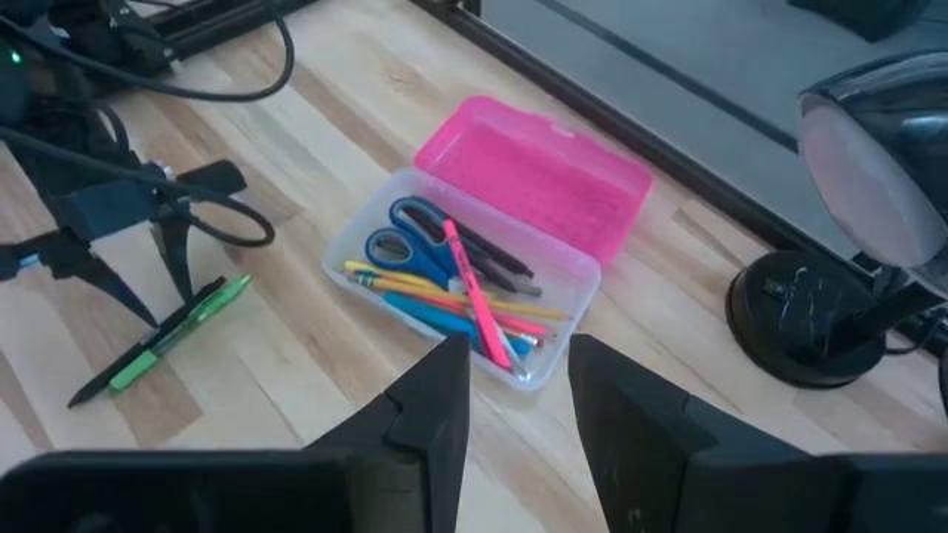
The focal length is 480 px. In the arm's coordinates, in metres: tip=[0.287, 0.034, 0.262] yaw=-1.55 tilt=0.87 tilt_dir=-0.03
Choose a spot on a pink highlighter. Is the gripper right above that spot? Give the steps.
Pink highlighter: pixel (489, 327)
Where the gripper would land: (466, 480)
Gap right in the image ≈ 0.017 m
Gap up in the image ≈ 0.114 m
Image right, in the arm's axes = (cos(yaw), sin(yaw)) = (cos(-1.55), sin(-1.55)) = (0.021, -1.000)
Image up, in the arm's axes = (-sin(yaw), cos(yaw)) = (1.000, 0.021)
Move = gap right · image right + gap up · image up = 0.017 · (0.021, -1.000) + 0.114 · (1.000, 0.021) = (0.114, -0.015) m
Goal = tip + move = (0.287, 0.034) + (0.114, -0.015) = (0.401, 0.019) m
Length of the move = √(0.114² + (-0.015)²) = 0.115 m
Lined up (within 0.02 m)? 0.115 ≥ 0.02, so no
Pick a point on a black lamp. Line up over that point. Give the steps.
Black lamp: pixel (810, 323)
Where the gripper would land: (466, 480)
Gap right in the image ≈ 0.295 m
Gap up in the image ≈ 0.123 m
Image right, in the arm's axes = (cos(yaw), sin(yaw)) = (cos(-1.55), sin(-1.55)) = (0.021, -1.000)
Image up, in the arm's axes = (-sin(yaw), cos(yaw)) = (1.000, 0.021)
Move = gap right · image right + gap up · image up = 0.295 · (0.021, -1.000) + 0.123 · (1.000, 0.021) = (0.129, -0.292) m
Goal = tip + move = (0.287, 0.034) + (0.129, -0.292) = (0.416, -0.258) m
Length of the move = √(0.129² + (-0.292)²) = 0.319 m
Already lined up (within 0.02 m)? 0.319 ≥ 0.02, so no
